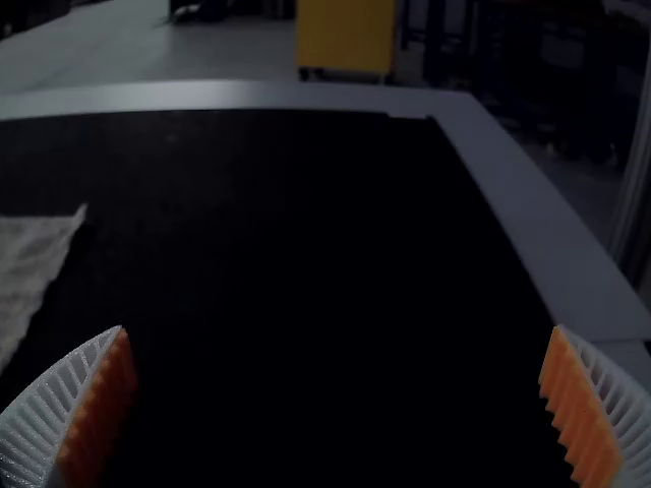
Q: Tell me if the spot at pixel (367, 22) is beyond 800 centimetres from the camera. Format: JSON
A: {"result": false}
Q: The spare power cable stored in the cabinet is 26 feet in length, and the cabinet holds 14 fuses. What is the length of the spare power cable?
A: The spare power cable is 26 feet in length.
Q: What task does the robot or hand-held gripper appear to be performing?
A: The open gripper appears to be positioned over a work surface, possibly to handle the cloth lying on it.
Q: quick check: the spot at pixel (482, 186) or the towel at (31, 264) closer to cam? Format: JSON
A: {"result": "towel at (31, 264)"}
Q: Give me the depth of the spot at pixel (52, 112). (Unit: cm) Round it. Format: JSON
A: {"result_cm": 94}
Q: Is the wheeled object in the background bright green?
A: No, it is yellow.
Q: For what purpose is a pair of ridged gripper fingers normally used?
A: Grasping and holding objects.
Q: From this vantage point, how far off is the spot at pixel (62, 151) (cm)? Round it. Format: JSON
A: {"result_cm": 72}
